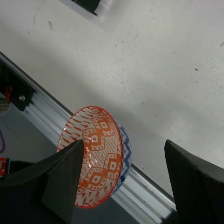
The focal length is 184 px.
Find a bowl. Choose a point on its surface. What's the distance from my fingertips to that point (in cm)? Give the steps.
Where the fingertips would meet: pixel (122, 137), depth ≈ 14.9 cm
Bowl: pixel (96, 156), depth ≈ 24.7 cm
Forward = object depth − fingertip depth = 24.7 − 14.9 = 9.8 cm
Right of the fingertips ≈ -3.6 cm
Down from the fingertips ≈ 3.9 cm
Total distance = √(forward² + right² + down²) = √(9.8² + (-3.6)² + 3.9²) = 11.1 cm
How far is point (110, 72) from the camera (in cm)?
36.5
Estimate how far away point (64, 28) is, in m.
0.392
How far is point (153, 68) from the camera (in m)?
0.332
